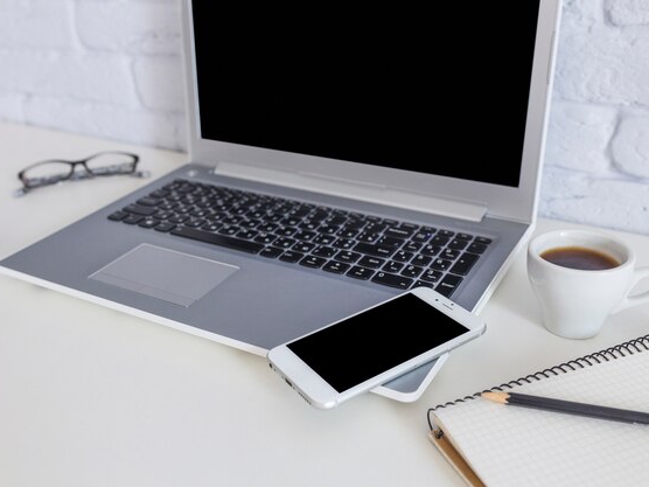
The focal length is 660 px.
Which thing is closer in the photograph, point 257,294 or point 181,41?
point 257,294

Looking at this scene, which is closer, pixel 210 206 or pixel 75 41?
pixel 210 206

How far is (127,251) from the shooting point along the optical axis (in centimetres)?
68

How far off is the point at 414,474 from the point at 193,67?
60 centimetres

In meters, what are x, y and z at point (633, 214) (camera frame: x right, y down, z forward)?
(0.35, -0.03, 0.75)

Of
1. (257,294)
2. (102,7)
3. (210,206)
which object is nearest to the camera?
(257,294)

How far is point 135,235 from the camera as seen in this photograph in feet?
2.34

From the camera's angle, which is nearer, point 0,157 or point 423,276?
point 423,276

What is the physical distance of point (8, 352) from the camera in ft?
1.80

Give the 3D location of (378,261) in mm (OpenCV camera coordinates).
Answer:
(52, 17, 634)

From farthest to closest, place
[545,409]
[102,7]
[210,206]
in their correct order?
[102,7]
[210,206]
[545,409]

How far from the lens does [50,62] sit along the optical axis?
1100mm

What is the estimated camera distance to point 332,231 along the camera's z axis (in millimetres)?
696

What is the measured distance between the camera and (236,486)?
0.42m

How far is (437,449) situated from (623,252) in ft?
0.77

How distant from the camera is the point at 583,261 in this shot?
1.84ft

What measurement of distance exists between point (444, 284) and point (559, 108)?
11.3 inches

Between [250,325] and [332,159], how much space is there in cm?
29

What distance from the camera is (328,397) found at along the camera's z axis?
1.49 ft

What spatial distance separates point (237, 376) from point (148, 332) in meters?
0.10

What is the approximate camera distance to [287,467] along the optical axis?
17.2 inches

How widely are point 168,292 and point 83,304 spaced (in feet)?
0.29

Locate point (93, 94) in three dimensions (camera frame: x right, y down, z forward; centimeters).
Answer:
(-38, -24, 108)
